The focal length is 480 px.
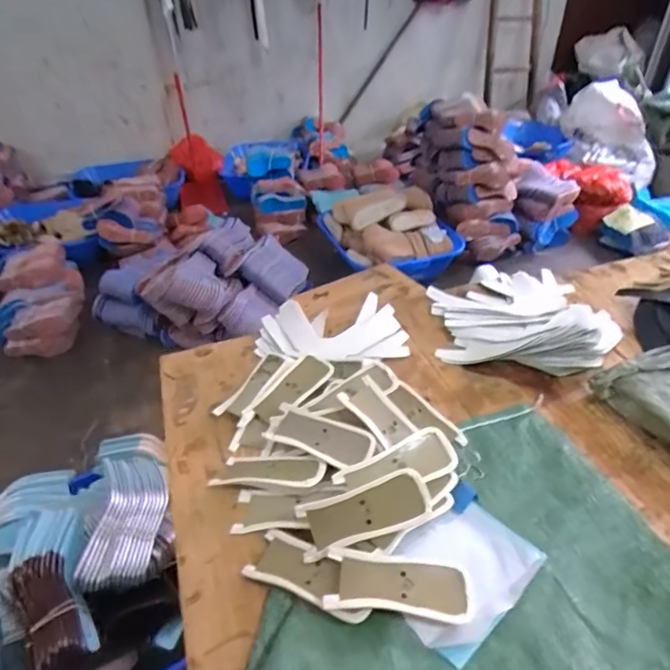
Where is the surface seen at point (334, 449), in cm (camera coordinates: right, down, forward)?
(0.0, 12.1, 51.0)

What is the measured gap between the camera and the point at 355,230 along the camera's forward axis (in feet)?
6.879

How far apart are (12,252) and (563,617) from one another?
238.3 cm

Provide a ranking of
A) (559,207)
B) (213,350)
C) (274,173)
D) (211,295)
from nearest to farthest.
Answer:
(213,350)
(211,295)
(559,207)
(274,173)

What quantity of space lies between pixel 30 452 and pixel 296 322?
49.65 inches

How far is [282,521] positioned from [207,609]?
97mm

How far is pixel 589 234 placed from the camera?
2582mm

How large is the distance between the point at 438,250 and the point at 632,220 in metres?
1.118

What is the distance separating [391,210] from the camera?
2.113 m

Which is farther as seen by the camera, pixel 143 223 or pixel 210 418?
pixel 143 223

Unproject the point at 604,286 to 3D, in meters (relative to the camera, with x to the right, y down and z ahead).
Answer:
(0.457, -0.083, 0.822)

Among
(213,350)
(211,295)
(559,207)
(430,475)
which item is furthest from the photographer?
(559,207)

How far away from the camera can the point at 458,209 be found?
2277 millimetres

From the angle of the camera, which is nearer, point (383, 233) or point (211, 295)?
point (211, 295)

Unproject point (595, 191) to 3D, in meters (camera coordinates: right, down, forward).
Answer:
(1.334, -0.738, 2.478)

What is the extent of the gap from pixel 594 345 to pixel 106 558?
32.71 inches

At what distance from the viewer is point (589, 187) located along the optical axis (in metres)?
2.483

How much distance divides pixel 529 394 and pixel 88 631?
2.490 feet

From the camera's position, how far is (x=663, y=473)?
51.7 cm

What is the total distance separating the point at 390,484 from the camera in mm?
441

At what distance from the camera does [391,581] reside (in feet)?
1.330

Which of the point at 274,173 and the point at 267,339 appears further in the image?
the point at 274,173

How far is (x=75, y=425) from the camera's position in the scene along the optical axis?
1603mm
